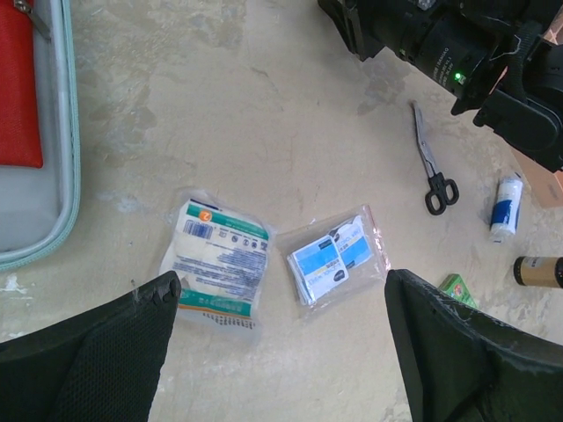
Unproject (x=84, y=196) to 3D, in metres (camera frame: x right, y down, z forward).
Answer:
(-0.148, -0.011, 0.296)

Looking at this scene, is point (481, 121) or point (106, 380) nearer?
point (106, 380)

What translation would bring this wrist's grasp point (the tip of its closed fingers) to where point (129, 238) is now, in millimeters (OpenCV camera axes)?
(-122, -4, 159)

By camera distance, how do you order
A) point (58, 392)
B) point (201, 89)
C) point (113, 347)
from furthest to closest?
point (201, 89)
point (113, 347)
point (58, 392)

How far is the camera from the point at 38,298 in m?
0.277

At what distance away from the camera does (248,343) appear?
34.4 centimetres

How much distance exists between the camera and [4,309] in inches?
10.55

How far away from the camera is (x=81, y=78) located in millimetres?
302

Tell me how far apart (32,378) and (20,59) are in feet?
0.866

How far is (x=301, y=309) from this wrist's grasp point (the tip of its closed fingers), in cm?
23.5

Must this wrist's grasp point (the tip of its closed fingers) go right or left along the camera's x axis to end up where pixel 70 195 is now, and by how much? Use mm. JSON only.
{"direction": "left", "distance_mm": 121}

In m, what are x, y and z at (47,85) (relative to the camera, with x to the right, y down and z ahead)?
(-0.164, -0.088, 0.277)

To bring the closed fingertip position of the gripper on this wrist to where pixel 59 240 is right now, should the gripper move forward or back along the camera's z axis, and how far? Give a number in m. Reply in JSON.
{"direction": "forward", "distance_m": 0.067}

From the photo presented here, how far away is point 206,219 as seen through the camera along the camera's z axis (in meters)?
0.321

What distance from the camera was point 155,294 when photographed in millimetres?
123

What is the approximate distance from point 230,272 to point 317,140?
16.6 cm

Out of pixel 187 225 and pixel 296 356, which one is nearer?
pixel 187 225

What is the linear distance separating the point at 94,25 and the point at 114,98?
0.190 ft

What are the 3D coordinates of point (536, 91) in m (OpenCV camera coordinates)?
(0.174, -0.081, 0.244)

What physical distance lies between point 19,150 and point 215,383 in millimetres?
231

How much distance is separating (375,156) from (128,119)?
0.260m

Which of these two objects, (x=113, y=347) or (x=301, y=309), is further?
(x=301, y=309)

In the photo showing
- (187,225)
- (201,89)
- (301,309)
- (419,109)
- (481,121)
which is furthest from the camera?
(419,109)

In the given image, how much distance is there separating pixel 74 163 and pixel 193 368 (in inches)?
7.56

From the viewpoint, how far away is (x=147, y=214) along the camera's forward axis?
315 millimetres

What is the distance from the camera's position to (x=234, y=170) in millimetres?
352

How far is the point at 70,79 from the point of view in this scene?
0.222 m
